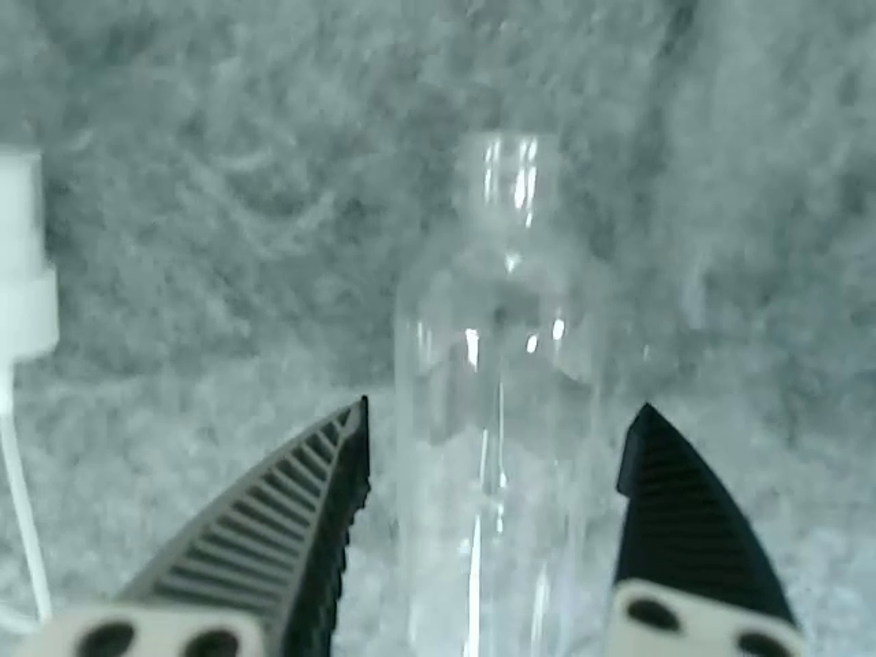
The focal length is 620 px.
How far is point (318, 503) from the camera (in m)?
0.098
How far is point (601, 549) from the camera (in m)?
0.160
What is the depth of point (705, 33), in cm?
10.9
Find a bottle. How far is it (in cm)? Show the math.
Position in the image: (463, 304)
Opposite edges: (396, 393), (597, 395)
Apparent span = √((597 − 396)² + (395 − 393)²) = 201 px
Real span ≈ 4.5 cm
Distance from the camera = focal length × real span / apparent span = 620 × 4.5 / 201 = 13.9 cm
